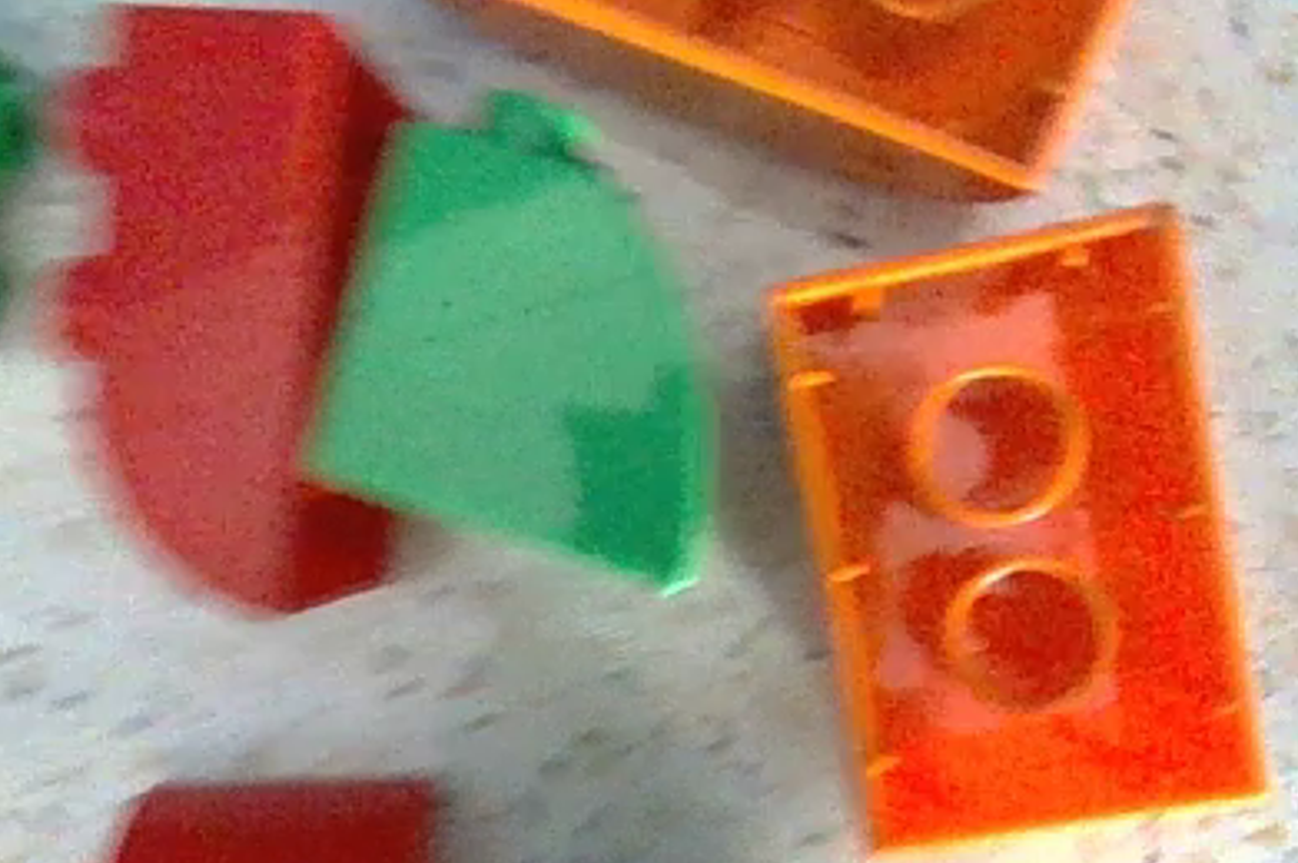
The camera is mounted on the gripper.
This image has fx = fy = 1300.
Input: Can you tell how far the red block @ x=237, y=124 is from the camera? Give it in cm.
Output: 10.1cm.
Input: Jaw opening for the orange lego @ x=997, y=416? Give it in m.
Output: The orange lego @ x=997, y=416: about 0.031m.
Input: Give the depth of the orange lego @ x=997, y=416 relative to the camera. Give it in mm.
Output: Somewhere near 109mm.
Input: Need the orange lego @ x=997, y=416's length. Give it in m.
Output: Somewhere around 0.047m.
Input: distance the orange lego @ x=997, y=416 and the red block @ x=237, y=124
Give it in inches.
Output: Somewhere around 2.6in.
